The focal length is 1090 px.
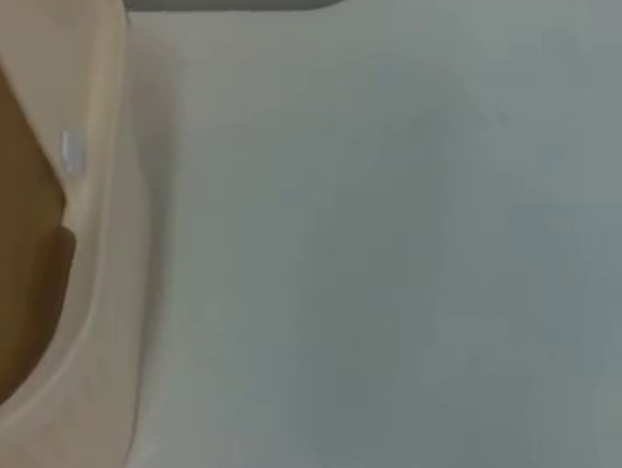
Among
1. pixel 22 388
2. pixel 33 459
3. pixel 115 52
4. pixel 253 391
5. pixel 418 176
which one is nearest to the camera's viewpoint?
pixel 22 388

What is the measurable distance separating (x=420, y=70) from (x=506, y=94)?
0.05 m

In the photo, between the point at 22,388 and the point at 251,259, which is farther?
the point at 251,259

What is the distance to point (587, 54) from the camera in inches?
24.89

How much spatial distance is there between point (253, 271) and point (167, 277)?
44 mm

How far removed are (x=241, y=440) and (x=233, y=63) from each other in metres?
0.24

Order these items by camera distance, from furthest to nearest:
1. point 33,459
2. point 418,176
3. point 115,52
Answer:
point 418,176, point 115,52, point 33,459

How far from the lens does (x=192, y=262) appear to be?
57.7cm

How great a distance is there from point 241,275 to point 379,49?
0.17m

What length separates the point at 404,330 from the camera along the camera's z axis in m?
0.54

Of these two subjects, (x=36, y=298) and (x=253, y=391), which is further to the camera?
(x=253, y=391)

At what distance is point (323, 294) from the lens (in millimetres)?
558

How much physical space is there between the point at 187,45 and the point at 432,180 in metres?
0.18

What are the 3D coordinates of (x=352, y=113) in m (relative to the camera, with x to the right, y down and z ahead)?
(0.023, -0.068, 0.624)

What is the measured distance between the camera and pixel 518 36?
0.65m

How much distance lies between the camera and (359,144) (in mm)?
611

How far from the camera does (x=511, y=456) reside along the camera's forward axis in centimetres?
49.8

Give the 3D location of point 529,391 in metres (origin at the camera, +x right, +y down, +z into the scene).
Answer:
(0.105, 0.076, 0.516)

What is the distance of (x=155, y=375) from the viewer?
1.776 ft

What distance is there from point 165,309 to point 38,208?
0.536 feet

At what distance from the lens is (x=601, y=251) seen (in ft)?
1.82

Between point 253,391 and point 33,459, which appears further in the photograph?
point 253,391

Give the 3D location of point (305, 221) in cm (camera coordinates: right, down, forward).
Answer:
(-0.3, -0.7, 58.5)
